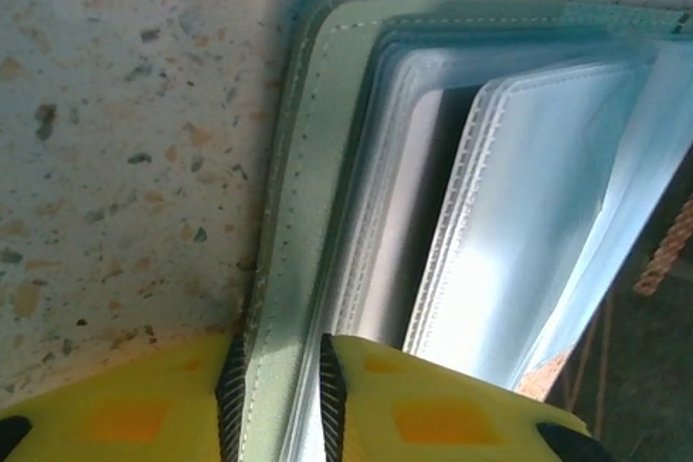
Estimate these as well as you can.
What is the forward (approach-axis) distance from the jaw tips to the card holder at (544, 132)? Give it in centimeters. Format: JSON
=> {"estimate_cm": 1.7}
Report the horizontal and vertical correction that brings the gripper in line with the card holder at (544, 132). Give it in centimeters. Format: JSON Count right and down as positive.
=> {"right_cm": 4.4, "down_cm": -3.5}
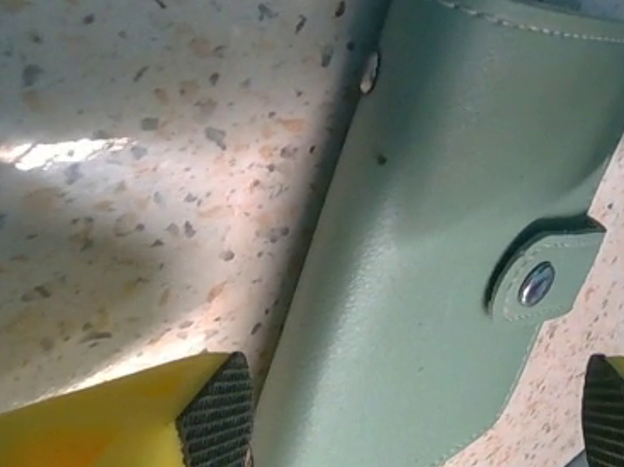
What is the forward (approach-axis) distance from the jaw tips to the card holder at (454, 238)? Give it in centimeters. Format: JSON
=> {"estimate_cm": 2.4}
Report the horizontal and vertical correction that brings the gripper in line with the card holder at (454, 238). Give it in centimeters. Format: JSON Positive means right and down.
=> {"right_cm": 0.6, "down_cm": -0.9}
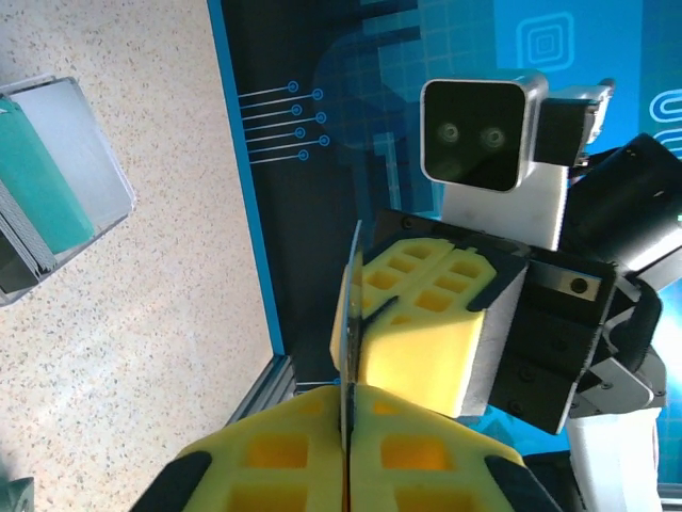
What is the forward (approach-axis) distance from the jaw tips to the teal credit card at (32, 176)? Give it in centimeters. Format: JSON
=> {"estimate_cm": 16.6}
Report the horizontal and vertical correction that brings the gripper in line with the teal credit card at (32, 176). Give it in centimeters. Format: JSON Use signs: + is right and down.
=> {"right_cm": -18.7, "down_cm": -0.4}
